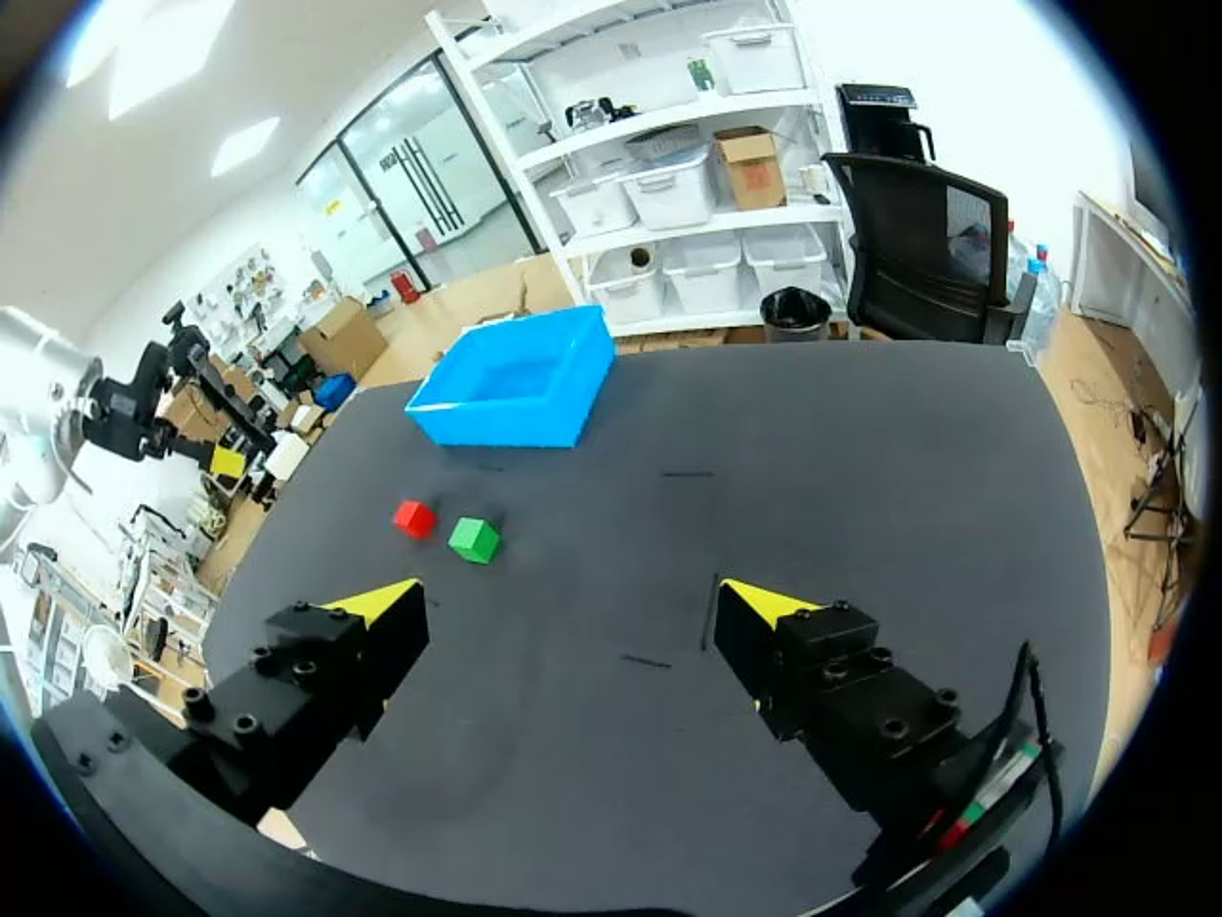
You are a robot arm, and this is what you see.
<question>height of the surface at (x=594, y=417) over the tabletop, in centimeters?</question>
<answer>0.0 centimetres.</answer>
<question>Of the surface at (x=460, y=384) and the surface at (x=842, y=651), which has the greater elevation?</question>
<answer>The surface at (x=842, y=651).</answer>
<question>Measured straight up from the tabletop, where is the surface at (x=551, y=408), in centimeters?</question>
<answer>5.8 centimetres.</answer>
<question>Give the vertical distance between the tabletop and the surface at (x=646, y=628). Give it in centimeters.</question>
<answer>0.0 centimetres.</answer>
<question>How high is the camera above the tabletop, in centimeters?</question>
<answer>27.3 centimetres.</answer>
